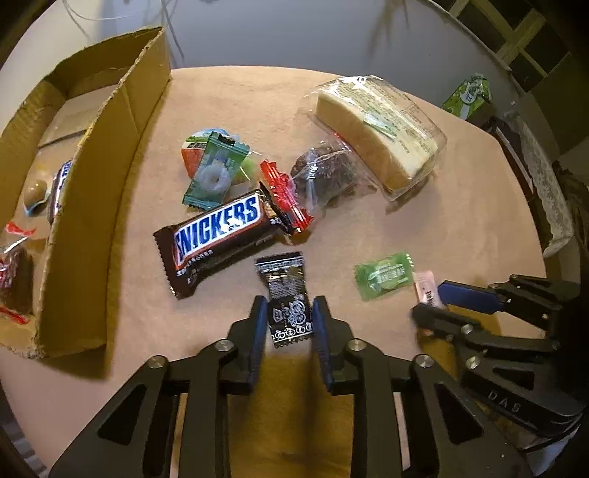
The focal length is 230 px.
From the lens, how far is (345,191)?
0.497 feet

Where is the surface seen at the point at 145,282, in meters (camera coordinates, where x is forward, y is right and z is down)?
(0.111, -0.084, 0.022)

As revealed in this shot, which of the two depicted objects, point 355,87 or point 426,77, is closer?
point 355,87

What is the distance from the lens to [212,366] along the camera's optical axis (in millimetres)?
64

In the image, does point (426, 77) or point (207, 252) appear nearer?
point (207, 252)

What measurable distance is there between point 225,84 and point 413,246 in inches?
8.68

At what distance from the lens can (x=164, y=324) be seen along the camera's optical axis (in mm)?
107

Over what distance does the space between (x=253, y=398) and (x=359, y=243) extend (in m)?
0.12

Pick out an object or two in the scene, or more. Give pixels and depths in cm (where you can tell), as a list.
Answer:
- small black printed candy sachet (286, 299): 12.1 cm
- tan felt tabletop (442, 206): 18.1 cm
- clear-wrapped sandwich (378, 132)
- open brown cardboard box (84, 228)

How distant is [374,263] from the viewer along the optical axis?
14.5 centimetres

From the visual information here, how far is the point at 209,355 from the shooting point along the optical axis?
0.07 m

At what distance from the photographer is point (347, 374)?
0.07 meters

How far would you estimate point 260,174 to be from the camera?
13.7cm

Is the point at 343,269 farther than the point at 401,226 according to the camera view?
No

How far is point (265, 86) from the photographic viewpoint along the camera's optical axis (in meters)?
0.18

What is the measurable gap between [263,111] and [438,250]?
7.51 inches

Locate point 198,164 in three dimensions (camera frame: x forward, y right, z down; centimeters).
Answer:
(11.4, -5.1, -4.5)

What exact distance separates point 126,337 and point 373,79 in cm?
28.0
